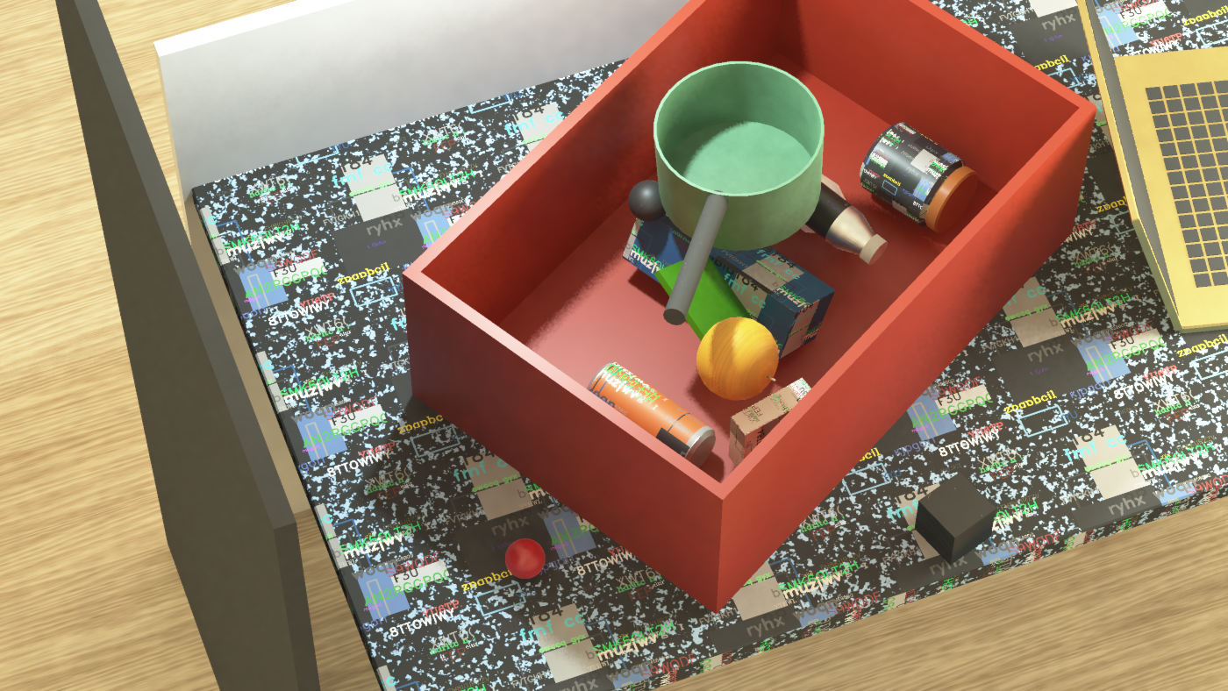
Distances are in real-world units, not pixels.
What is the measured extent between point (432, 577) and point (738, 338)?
38.7 cm

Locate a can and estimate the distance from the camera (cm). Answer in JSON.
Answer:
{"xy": [653, 412], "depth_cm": 350.1}

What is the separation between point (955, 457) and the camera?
3.538 meters

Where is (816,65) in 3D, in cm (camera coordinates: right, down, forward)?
(21.9, -30.4, 378.5)

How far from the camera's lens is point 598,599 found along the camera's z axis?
3447mm

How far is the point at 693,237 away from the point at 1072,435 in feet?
1.522

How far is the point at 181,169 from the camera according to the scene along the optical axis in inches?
145.20

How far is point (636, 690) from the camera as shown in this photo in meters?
3.412

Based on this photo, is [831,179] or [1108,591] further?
[1108,591]

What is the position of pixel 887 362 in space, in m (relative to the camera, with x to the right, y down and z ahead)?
(0.268, 0.017, 3.425)

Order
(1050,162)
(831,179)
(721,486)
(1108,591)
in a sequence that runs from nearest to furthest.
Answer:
(721,486) → (1050,162) → (831,179) → (1108,591)

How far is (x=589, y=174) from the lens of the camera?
11.792 ft

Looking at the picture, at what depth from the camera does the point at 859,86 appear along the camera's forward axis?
3.755m

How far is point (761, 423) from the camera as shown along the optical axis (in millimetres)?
3467

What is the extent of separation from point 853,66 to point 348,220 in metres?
0.563

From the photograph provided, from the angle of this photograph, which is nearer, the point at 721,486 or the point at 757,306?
the point at 721,486

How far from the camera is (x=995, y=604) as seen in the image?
426.3 cm

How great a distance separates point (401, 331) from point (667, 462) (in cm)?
45.3
